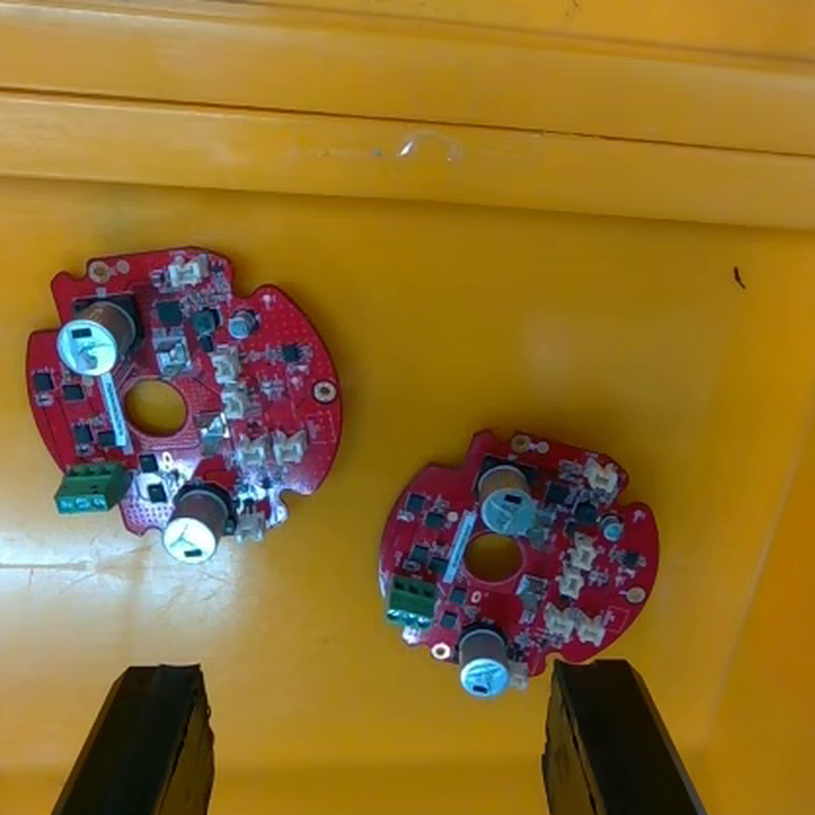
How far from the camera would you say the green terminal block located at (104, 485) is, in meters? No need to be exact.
0.22
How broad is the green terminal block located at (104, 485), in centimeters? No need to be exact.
2
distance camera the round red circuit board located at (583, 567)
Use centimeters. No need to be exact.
25
